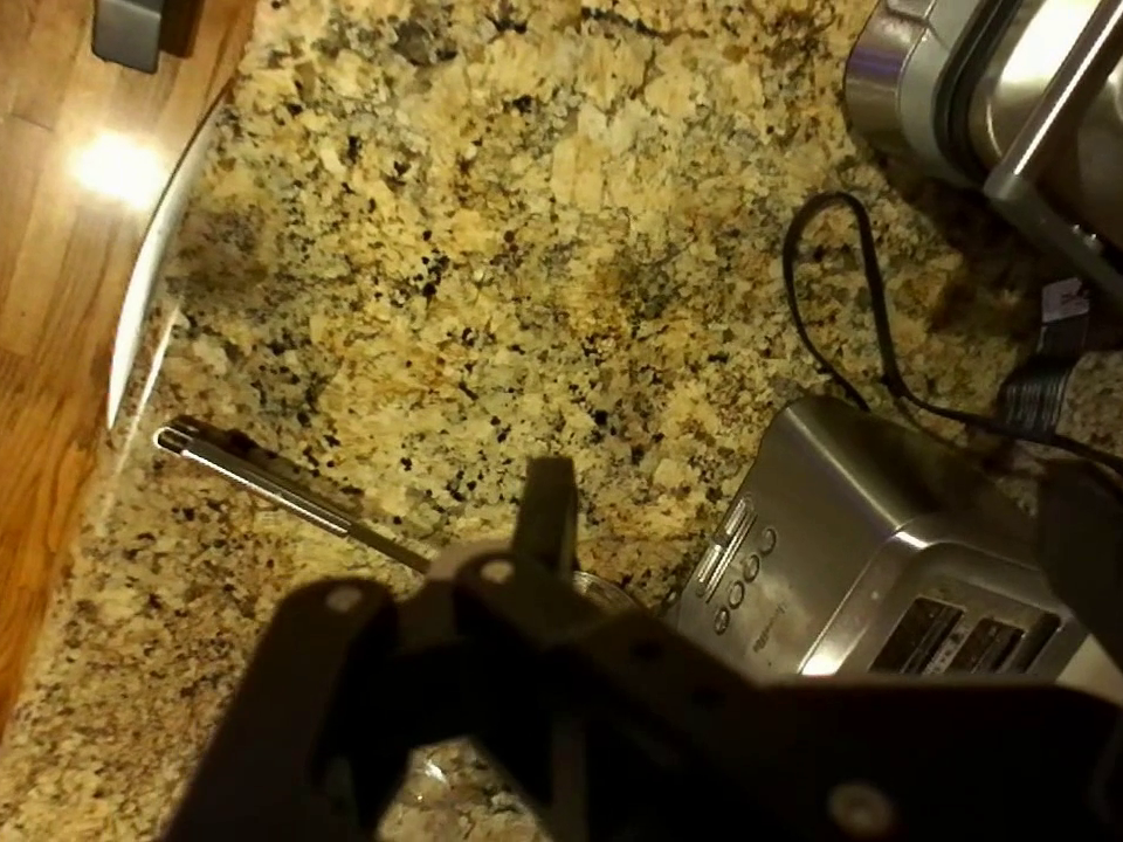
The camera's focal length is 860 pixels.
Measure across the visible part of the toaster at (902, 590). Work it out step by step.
True size ≈ 24.7 cm
Edge pixels: (734, 498), (1055, 674)
Apparent size = sqrt((1055 - 734)^2 + (674 - 498)^2) = 366 px
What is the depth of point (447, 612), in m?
0.11
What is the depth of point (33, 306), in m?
1.39
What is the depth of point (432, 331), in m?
0.58
